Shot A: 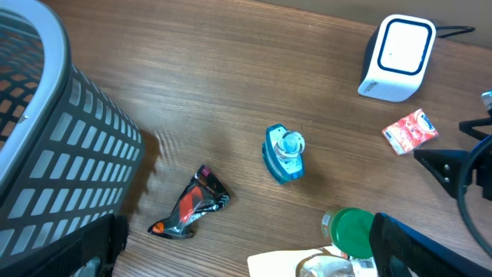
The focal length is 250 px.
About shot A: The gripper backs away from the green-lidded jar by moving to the left.
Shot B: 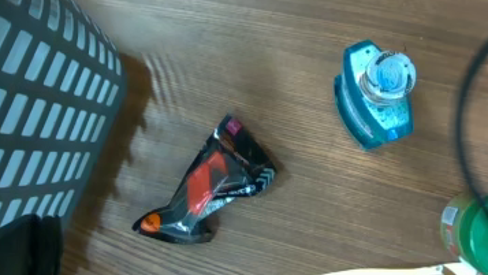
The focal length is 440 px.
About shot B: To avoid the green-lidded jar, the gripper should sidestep left.
